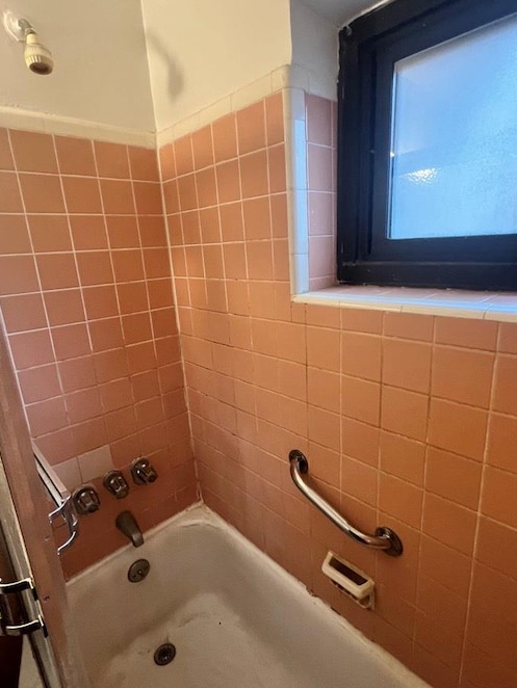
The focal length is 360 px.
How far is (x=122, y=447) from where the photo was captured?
4.25 ft

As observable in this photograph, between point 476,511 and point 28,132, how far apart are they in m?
1.41

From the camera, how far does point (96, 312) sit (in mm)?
1176

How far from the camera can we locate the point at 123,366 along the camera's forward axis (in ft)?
4.14

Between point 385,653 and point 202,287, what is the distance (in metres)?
1.16

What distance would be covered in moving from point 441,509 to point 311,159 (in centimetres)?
86

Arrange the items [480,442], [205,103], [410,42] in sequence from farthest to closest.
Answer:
[205,103] > [410,42] > [480,442]

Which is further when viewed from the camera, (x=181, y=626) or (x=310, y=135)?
(x=181, y=626)

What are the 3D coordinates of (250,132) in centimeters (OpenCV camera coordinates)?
(-2, -54, 93)

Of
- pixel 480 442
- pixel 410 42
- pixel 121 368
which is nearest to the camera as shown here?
pixel 480 442

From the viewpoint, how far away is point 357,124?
946mm

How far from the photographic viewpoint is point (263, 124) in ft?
2.93

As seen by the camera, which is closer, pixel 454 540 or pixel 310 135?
pixel 454 540

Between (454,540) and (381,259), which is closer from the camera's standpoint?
(454,540)

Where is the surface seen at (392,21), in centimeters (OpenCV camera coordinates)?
(31, -74, 83)

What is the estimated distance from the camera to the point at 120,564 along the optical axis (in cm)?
130

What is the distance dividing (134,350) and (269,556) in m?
0.86

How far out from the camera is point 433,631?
2.67 ft

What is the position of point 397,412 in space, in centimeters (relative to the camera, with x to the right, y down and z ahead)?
(30, 14, 77)

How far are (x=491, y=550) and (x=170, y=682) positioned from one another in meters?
1.19

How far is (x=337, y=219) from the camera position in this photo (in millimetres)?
1017

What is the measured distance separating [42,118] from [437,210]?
1086 mm

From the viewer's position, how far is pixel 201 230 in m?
1.15
